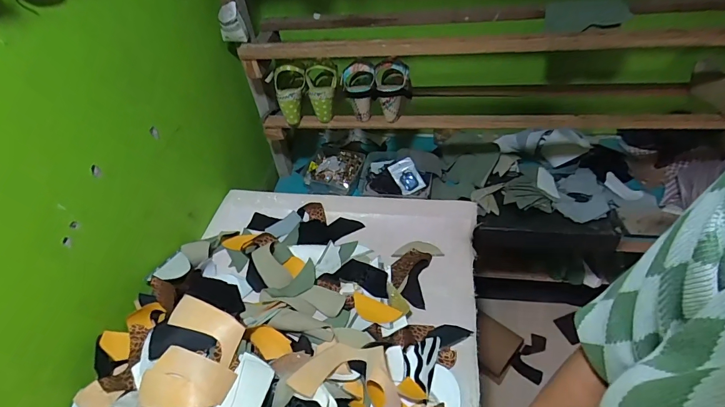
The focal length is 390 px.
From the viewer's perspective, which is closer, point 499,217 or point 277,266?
point 277,266

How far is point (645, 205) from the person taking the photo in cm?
97.8

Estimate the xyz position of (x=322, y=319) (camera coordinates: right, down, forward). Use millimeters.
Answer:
(-74, 217, 719)

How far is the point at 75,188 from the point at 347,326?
1.641ft

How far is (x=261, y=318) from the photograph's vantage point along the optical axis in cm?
68.5

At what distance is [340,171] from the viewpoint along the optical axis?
1.10 metres

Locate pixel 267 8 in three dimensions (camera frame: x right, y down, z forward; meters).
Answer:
(-0.260, -0.533, 1.055)

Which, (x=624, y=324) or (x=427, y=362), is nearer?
(x=624, y=324)

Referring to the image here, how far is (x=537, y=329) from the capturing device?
1.42 meters

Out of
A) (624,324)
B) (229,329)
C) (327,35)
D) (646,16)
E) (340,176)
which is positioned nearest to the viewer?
(624,324)

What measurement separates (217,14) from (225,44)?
7.6 cm

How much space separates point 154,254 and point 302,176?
51.0 centimetres

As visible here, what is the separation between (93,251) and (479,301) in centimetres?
130.7

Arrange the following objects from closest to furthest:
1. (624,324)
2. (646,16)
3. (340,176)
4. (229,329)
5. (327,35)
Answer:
(624,324)
(229,329)
(646,16)
(327,35)
(340,176)

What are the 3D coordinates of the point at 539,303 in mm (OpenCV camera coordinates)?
(668, 380, 1462)

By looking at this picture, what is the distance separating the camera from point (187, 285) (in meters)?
0.75

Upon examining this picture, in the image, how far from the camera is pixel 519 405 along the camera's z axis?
1.26 meters

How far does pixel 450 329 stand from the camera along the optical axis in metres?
0.69

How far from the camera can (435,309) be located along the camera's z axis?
0.73m

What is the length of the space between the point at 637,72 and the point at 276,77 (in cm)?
88.6

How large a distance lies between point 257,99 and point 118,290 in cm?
58.4

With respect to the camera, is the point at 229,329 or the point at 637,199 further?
the point at 637,199

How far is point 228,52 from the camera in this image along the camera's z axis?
93.3 centimetres
